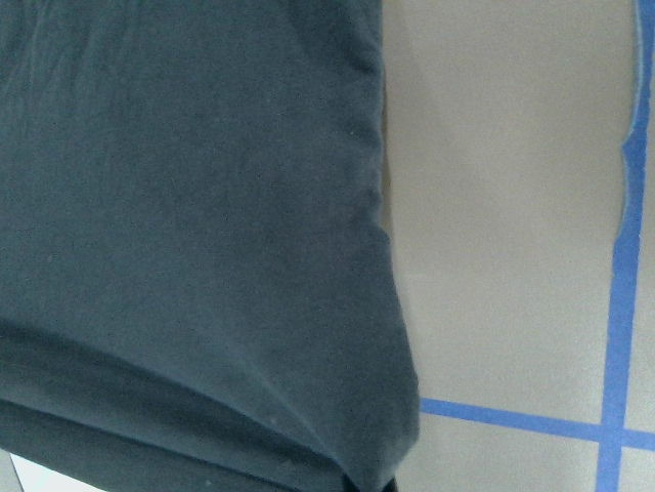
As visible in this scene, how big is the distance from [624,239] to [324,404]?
155 millimetres

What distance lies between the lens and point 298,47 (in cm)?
22.5

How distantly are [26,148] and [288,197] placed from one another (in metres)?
0.182

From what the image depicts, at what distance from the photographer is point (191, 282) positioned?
257 millimetres

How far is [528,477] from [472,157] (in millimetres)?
175

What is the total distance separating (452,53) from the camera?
0.211 metres

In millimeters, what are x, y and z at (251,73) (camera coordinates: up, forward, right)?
(85, 236, -39)

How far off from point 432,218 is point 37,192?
0.241 m

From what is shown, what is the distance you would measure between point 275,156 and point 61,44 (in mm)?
153

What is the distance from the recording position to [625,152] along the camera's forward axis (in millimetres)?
195

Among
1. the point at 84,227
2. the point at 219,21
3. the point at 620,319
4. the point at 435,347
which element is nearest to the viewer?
the point at 620,319

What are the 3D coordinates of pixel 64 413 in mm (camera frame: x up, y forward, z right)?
(-104, 291, -163)

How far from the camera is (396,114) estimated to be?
229mm

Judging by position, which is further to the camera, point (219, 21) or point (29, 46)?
point (29, 46)

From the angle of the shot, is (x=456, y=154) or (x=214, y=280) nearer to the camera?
(x=456, y=154)

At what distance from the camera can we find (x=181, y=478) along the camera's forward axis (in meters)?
0.270

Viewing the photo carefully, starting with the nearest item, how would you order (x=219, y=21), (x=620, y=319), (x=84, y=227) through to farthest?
(x=620, y=319)
(x=219, y=21)
(x=84, y=227)

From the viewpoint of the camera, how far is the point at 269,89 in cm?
23.4

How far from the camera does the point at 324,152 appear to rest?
23.0 centimetres

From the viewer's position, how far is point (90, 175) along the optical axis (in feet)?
0.909

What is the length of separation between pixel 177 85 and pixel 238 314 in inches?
4.95

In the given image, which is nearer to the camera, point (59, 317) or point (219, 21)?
point (219, 21)

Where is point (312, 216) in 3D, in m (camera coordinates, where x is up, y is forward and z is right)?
(0.014, 0.235, -0.008)
